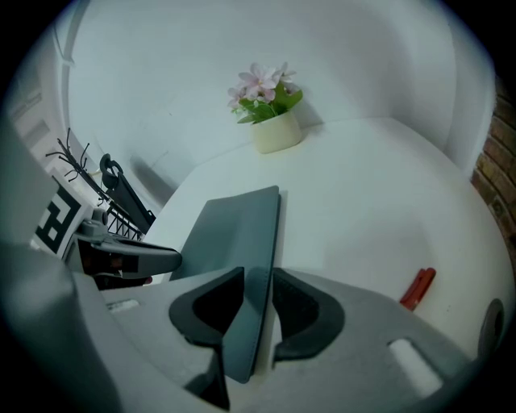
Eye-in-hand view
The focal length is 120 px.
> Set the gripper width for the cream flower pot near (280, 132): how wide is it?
7.7 cm.
